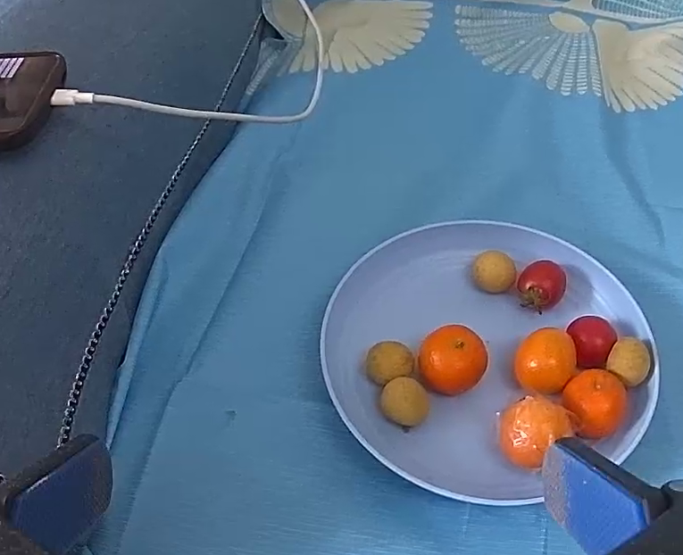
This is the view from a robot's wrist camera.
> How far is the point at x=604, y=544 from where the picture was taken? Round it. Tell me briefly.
The depth at the point at x=604, y=544 is 11cm.
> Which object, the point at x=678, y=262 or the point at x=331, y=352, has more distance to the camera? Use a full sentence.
Of the point at x=678, y=262 and the point at x=331, y=352, the more remote from the camera is the point at x=678, y=262.
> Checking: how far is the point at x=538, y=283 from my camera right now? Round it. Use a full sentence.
In this image, the depth of the point at x=538, y=283 is roughly 40cm.
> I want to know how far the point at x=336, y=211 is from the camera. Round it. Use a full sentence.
From where the picture was taken, the point at x=336, y=211 is about 48cm away.
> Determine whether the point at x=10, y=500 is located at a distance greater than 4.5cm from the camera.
Yes
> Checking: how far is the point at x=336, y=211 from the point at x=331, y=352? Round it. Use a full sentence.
distance from the point at x=336, y=211 to the point at x=331, y=352 is roughly 14cm
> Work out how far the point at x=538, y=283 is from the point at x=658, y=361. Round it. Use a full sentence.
As the crow flies, the point at x=538, y=283 to the point at x=658, y=361 is 9cm.
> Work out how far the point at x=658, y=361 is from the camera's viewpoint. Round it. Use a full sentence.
The range from the camera to the point at x=658, y=361 is 36cm.
